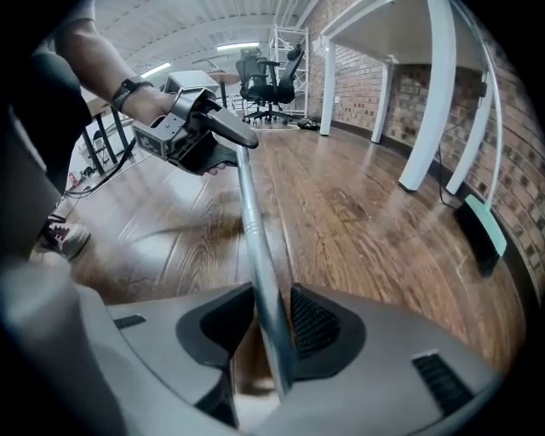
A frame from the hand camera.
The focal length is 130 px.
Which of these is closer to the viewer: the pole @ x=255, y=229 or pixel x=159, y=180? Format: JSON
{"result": "pole @ x=255, y=229"}
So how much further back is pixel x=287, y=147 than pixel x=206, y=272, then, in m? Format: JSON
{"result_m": 0.364}
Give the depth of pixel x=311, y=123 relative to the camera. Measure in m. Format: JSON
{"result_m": 0.961}
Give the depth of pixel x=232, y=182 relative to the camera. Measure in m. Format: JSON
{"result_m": 0.289}
